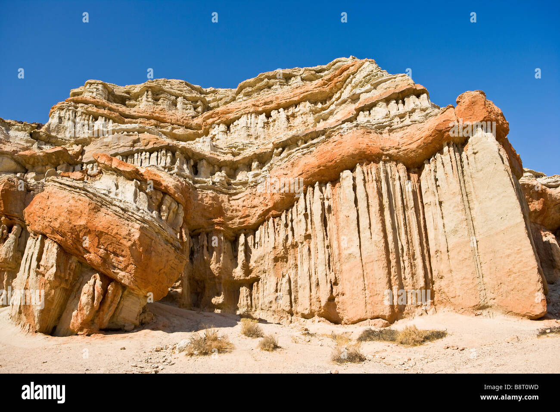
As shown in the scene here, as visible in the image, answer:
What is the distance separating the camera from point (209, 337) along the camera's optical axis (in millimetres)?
12930

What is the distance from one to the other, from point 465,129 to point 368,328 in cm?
956

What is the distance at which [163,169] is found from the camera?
23859 mm

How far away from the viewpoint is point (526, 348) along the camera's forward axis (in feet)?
33.8

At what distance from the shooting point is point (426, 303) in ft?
52.8

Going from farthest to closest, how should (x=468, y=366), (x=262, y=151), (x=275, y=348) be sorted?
(x=262, y=151) > (x=275, y=348) > (x=468, y=366)

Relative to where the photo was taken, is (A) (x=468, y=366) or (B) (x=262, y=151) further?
(B) (x=262, y=151)

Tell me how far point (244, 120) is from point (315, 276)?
22.0 meters

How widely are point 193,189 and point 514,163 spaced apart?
16792mm

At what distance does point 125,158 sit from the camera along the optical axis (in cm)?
2844

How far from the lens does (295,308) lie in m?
19.6

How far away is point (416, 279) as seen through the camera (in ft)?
53.9

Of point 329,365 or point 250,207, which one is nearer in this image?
point 329,365

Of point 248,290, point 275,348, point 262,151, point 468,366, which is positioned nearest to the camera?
point 468,366

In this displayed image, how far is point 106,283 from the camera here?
48.7 feet

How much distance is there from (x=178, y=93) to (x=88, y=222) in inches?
1304

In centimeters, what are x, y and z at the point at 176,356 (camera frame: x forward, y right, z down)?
(1211, -319, 462)

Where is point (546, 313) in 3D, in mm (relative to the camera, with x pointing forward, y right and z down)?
(14016, 9497, 3809)

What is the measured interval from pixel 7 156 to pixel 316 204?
2396 centimetres

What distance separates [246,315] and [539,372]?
15117 mm

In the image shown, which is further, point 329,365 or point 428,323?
point 428,323

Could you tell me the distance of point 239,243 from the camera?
923 inches
